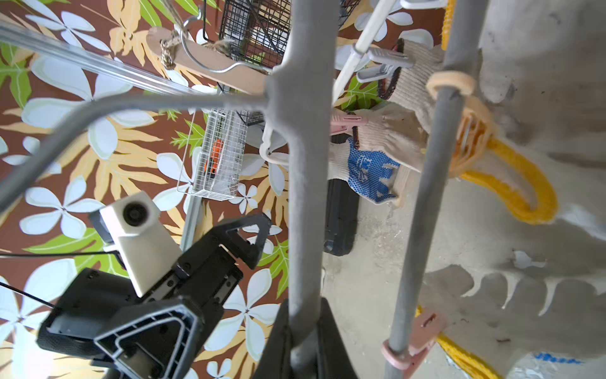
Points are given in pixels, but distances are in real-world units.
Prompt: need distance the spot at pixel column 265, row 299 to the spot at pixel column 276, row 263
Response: The vector from the spot at pixel column 265, row 299 to the spot at pixel column 276, row 263 has a length of 0.113m.

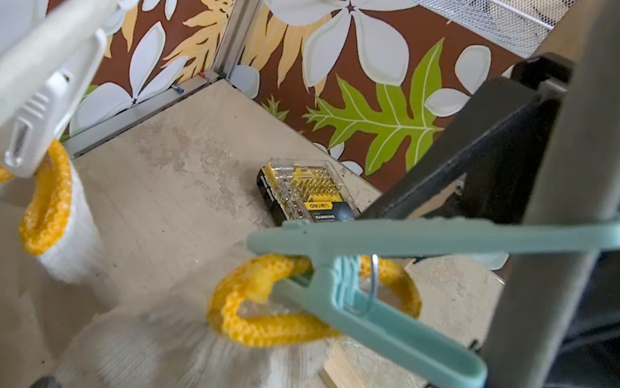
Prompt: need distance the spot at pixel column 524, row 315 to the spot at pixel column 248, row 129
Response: The vector from the spot at pixel column 524, row 315 to the spot at pixel column 248, row 129 has a length of 0.561m.

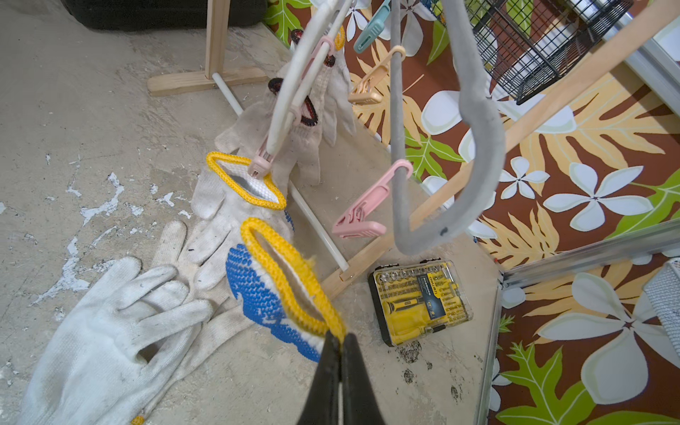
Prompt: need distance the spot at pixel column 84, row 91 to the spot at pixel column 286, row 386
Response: The vector from the spot at pixel column 84, row 91 to the spot at pixel column 286, row 386 has a length of 0.485m.

